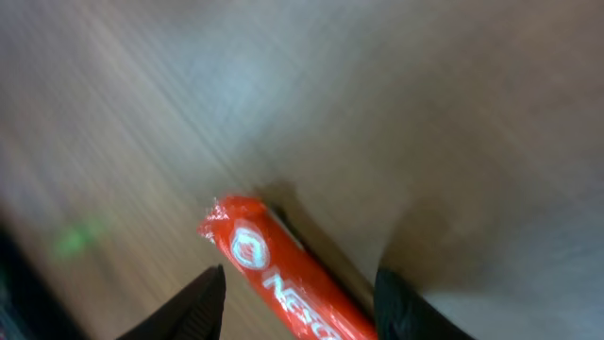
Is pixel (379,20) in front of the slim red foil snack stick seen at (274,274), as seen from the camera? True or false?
true
